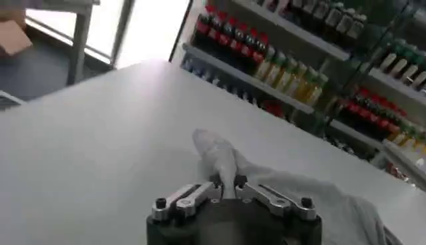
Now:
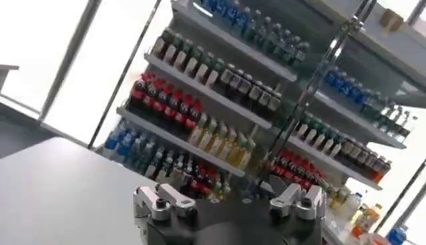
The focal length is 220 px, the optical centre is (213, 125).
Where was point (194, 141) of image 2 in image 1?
[260, 76]
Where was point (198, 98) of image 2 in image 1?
[264, 29]
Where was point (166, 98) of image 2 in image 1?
[232, 30]
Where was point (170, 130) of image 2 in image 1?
[236, 65]
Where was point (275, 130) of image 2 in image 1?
[353, 62]
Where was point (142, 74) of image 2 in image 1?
[206, 7]
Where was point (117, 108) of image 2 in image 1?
[183, 44]
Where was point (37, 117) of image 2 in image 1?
[108, 62]
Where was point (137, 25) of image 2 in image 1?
out of view
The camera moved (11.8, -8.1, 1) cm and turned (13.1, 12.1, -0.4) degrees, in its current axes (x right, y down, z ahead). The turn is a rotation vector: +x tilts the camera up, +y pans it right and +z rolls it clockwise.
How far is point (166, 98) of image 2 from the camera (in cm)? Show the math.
Same point in image 1: (232, 30)
Lens distortion: small
Corrected for the turn = (232, 30) rotated by (-13.1, -12.1, 0.4) degrees = (186, 85)
Shift in x = 186 - 166 = 20 px
Pixels from centre = 186 - 213 = -27 px
Depth = (focal length × move right - pixels from centre × move ahead) / shift = (220 × 11.8 - (-27) × 1) / 20 = (2596 - (-27)) / 20 = 2623 / 20 = 131.2 cm
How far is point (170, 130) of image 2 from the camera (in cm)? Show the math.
Same point in image 1: (236, 65)
Lens distortion: small
Corrected for the turn = (236, 65) rotated by (-13.1, -12.1, 0.4) degrees = (189, 117)
Shift in x = 189 - 170 = 19 px
Pixels from centre = 189 - 213 = -24 px
Depth = (focal length × move right - pixels from centre × move ahead) / shift = (220 × 11.8 - (-24) × 1) / 19 = (2596 - (-24)) / 19 = 2620 / 19 = 137.9 cm
